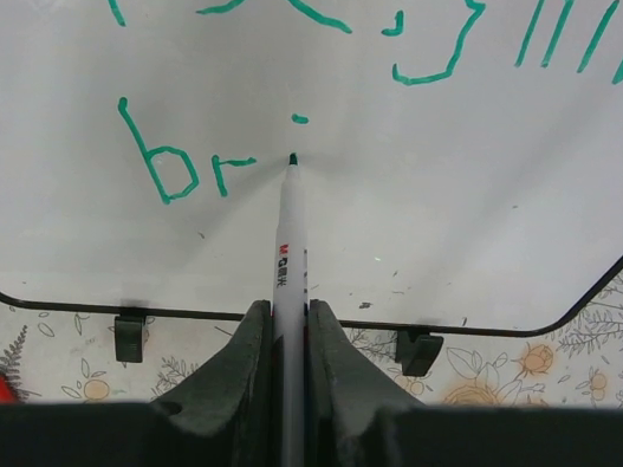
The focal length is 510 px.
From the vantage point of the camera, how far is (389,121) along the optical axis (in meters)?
0.179

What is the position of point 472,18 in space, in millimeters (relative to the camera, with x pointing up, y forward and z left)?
(63, 154, -47)

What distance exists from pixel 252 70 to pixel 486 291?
0.163m

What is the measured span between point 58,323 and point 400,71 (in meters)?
0.213

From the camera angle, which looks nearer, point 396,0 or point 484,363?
point 396,0

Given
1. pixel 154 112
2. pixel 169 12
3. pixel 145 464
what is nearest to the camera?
pixel 145 464

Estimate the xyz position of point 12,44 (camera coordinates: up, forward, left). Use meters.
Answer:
(0.055, 0.147, 0.088)

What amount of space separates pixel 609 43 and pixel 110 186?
175 mm

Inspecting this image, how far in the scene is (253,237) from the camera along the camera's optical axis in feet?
0.709

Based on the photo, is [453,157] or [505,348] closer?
[453,157]

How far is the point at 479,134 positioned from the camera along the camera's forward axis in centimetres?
18.5

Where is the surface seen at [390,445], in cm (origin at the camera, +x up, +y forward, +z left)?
(-1.6, 3.9, -0.6)

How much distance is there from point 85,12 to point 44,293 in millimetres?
140

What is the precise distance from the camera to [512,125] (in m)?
0.184

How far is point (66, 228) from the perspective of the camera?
8.03 inches

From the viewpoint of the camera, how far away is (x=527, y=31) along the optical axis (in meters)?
0.158

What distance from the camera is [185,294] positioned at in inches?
9.53

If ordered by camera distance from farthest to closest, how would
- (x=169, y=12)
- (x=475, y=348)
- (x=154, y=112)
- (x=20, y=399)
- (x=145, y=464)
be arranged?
(x=475, y=348), (x=20, y=399), (x=154, y=112), (x=169, y=12), (x=145, y=464)

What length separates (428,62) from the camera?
163mm

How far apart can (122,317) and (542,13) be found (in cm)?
20.7

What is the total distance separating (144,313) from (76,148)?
0.102 m

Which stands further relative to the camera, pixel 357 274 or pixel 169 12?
pixel 357 274

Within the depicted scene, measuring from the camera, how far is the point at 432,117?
0.179 metres
